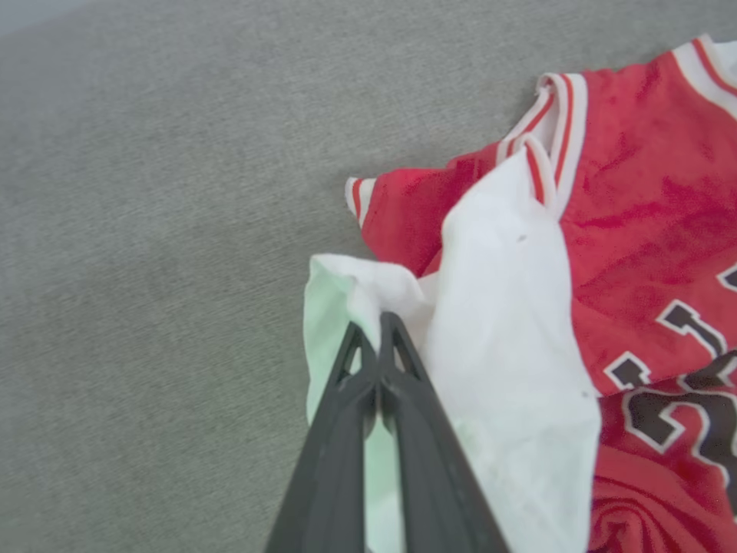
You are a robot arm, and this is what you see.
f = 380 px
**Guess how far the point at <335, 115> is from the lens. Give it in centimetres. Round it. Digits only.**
20

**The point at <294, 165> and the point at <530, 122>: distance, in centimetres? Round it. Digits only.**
13

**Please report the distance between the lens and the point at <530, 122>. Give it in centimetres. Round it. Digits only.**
19

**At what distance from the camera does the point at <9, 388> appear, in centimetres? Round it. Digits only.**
18

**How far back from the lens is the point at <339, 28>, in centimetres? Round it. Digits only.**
21

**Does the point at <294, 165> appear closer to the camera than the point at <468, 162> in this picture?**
No.

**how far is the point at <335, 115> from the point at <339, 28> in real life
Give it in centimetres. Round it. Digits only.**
6

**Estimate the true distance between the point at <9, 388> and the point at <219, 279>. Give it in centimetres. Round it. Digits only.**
11

